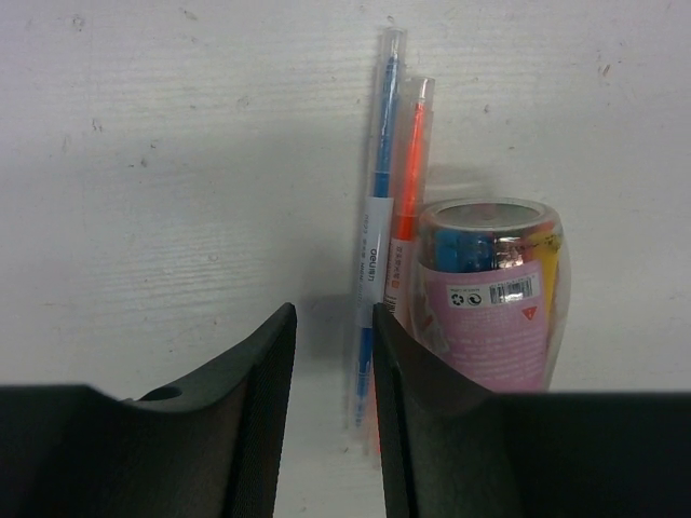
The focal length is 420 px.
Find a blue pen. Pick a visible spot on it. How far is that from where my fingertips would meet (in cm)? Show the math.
Where the fingertips would meet: at (329, 331), depth ≈ 14.8 cm
Blue pen: at (390, 70), depth ≈ 13.9 cm
Forward = object depth - fingertip depth = 13.9 - 14.8 = -0.9 cm
Right of the fingertips ≈ 2.1 cm
Down from the fingertips ≈ -8.8 cm
Total distance = sqrt(forward^2 + right^2 + down^2) = sqrt((-0.9)^2 + 2.1^2 + (-8.8)^2) = 9.1 cm
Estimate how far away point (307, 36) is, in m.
0.14
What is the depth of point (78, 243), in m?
0.15
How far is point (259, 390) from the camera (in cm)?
8.6
